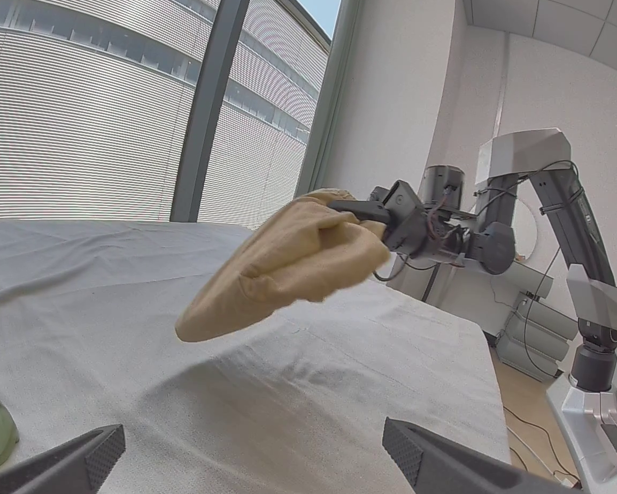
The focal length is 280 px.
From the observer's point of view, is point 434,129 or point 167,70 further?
point 434,129

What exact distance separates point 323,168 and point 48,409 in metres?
2.210

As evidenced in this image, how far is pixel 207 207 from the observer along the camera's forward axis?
1.580 m

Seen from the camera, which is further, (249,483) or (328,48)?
(328,48)

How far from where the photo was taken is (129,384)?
254mm

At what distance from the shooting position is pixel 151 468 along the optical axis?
0.566ft

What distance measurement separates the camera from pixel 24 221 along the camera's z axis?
649 millimetres

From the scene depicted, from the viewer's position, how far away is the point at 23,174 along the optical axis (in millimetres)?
706

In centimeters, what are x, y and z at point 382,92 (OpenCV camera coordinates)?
(60.2, -120.0, 207.4)

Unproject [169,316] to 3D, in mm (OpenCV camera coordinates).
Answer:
(-241, 118, 434)

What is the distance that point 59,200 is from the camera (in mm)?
868

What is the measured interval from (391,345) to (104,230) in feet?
3.244

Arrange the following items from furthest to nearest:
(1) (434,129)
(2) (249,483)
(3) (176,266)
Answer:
1. (1) (434,129)
2. (3) (176,266)
3. (2) (249,483)

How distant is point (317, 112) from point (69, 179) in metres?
1.771

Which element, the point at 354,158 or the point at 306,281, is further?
the point at 354,158

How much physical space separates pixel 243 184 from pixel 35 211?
1209 mm

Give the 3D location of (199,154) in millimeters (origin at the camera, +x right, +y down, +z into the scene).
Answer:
(-559, -509, 1386)

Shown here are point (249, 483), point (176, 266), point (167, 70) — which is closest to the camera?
point (249, 483)

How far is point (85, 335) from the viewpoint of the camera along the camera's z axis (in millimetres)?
298

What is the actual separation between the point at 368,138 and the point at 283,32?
98.1 centimetres

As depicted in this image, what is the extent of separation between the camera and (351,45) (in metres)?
2.104

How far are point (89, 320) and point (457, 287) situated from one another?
2812 millimetres

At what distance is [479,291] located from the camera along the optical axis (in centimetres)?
244.7
